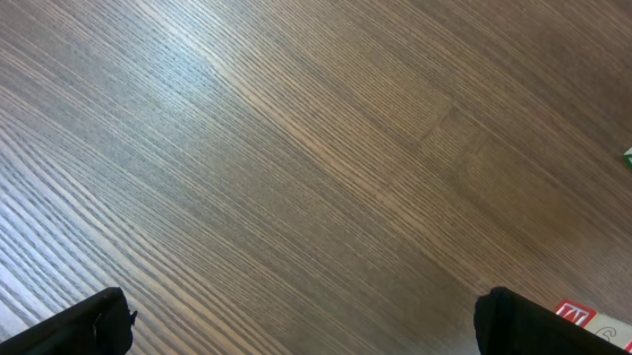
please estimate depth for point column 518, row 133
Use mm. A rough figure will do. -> I'd estimate 290 mm.
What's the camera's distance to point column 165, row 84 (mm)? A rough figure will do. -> Close to 268 mm.
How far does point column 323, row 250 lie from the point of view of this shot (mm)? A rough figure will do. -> About 274 mm from the camera.
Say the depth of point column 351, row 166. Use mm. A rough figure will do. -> The depth is 278 mm.
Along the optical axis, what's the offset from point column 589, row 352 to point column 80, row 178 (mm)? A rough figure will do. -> Approximately 197 mm.
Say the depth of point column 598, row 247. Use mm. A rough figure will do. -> Around 293 mm.
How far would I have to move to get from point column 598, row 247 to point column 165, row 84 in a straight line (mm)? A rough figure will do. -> The distance is about 358 mm.
